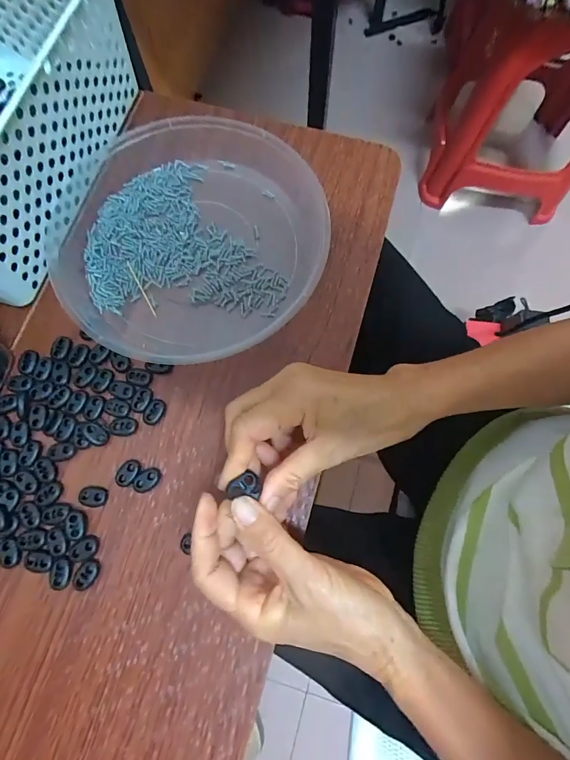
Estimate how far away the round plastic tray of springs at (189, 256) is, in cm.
34.1
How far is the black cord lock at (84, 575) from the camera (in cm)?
28.6
